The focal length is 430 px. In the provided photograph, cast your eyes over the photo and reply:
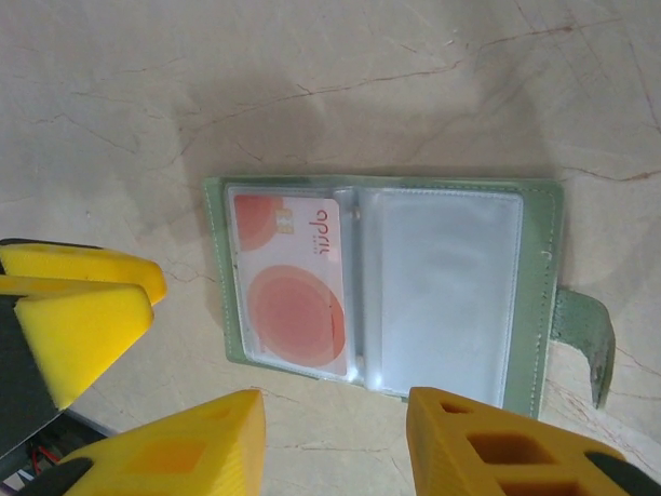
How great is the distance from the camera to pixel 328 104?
0.18 metres

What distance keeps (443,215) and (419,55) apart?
0.06 meters

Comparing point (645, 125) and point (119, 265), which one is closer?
point (645, 125)

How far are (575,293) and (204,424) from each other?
0.14 m

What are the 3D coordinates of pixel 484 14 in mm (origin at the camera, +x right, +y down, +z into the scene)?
(53, -81, 146)

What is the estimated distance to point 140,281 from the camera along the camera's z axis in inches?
7.04

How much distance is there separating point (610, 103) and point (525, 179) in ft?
0.11

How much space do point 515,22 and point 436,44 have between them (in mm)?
27

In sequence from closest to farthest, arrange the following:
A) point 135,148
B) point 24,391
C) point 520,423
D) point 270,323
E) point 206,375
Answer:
point 520,423 → point 24,391 → point 270,323 → point 135,148 → point 206,375

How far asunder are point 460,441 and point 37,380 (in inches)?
4.53

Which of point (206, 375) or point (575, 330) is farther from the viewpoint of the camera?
point (206, 375)

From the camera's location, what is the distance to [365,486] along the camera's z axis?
23.0 centimetres

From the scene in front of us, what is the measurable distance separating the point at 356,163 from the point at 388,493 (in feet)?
0.57

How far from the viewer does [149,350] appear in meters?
0.28

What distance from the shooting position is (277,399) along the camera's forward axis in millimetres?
241

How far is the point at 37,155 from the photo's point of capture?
0.27 meters

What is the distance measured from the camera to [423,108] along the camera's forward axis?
6.42 inches

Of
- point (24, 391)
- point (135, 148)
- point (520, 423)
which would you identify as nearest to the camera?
point (520, 423)

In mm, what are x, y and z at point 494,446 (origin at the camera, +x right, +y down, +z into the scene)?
(28, 34, 71)

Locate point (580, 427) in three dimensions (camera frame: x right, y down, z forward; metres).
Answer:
(0.102, 0.073, 0.171)

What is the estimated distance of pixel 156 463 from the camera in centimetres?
7.1

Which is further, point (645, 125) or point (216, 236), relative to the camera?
point (216, 236)

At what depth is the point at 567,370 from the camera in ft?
0.55
